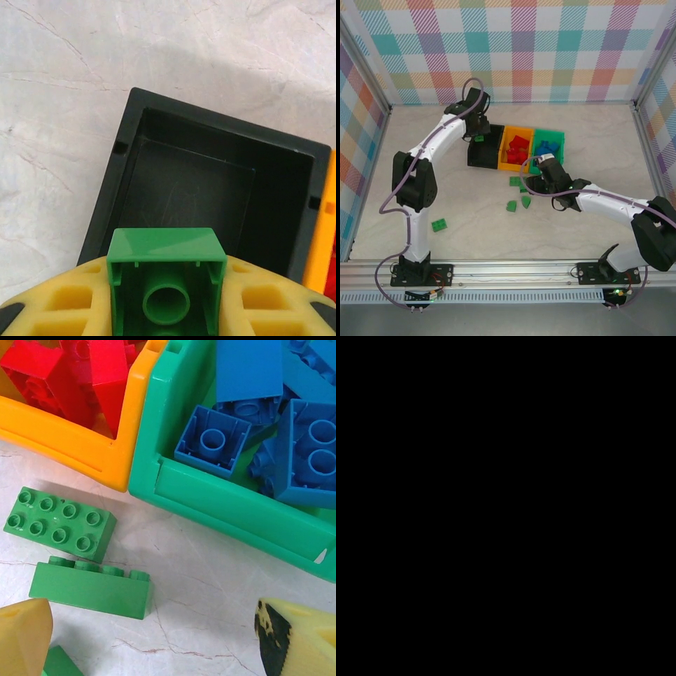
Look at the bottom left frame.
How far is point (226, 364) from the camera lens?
14.5cm

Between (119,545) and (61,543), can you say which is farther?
(119,545)

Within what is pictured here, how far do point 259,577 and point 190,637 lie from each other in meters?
0.055

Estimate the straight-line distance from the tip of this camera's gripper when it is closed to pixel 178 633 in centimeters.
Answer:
8.1

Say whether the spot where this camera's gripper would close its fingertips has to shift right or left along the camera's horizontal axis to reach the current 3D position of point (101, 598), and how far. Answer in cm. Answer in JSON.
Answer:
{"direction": "left", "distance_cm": 3.0}

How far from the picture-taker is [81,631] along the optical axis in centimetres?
16.5

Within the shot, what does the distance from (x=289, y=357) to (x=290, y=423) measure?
69 mm

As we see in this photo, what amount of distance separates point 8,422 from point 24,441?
0.050 ft

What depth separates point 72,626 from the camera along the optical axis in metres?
0.166

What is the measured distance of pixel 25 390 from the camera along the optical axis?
16.1cm

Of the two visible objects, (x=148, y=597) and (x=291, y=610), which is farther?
(x=148, y=597)

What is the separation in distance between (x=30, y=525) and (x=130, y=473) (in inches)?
2.80

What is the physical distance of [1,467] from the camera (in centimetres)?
20.0

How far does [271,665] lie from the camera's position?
84 mm

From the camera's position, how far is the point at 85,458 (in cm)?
15.7

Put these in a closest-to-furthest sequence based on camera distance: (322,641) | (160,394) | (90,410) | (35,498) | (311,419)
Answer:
1. (322,641)
2. (160,394)
3. (311,419)
4. (35,498)
5. (90,410)

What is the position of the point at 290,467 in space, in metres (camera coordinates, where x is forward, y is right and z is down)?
(0.127, 0.055, -0.018)

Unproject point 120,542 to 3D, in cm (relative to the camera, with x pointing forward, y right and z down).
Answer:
(18.0, -3.1, 2.2)

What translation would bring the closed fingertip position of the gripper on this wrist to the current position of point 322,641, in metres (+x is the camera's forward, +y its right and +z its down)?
(-0.027, 0.041, -0.005)

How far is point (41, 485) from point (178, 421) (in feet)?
0.365

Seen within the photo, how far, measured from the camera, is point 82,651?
161 millimetres

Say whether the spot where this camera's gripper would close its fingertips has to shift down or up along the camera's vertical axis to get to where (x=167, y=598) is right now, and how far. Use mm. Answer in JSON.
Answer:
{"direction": "down", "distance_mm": 20}

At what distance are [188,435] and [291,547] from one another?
0.260 feet

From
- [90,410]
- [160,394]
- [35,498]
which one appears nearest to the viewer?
[160,394]

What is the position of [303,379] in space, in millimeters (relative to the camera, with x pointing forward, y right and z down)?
(169, 81, -77)

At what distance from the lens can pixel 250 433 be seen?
171 mm

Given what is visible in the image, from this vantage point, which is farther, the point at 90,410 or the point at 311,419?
the point at 90,410
